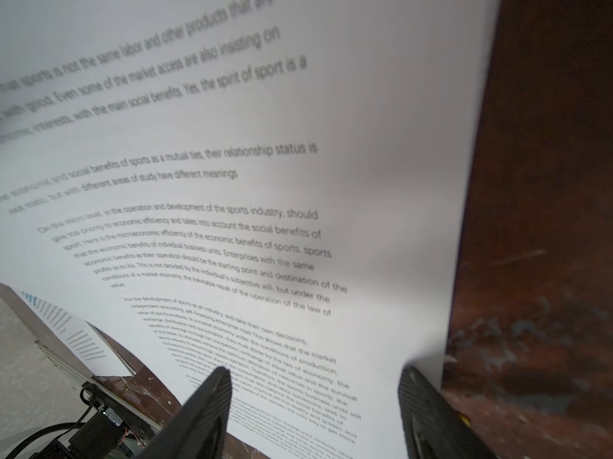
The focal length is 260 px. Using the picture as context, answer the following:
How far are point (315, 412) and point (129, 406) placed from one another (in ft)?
1.47

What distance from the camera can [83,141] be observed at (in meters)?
0.11

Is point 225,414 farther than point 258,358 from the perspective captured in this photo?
No

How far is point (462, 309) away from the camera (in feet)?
0.24

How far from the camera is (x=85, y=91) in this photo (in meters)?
0.09

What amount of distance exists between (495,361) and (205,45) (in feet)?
0.38

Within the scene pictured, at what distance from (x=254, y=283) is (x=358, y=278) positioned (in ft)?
0.16

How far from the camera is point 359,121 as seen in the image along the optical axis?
2.42 inches

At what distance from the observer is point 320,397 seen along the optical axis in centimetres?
13.1

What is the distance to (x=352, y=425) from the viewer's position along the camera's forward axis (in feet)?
0.42

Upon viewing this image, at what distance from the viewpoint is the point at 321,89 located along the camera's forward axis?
2.43 inches

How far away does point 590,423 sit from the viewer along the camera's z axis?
0.07 m

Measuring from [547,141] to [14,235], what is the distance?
0.845 feet

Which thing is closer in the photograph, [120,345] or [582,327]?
[582,327]

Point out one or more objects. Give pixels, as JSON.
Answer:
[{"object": "yellow paperclip", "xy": [463, 418]}]

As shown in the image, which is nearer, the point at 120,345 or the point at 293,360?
the point at 293,360

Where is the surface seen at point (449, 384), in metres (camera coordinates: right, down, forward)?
(0.050, 0.050, 0.088)

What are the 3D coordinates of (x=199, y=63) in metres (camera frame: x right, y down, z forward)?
(-0.029, -0.042, 0.072)
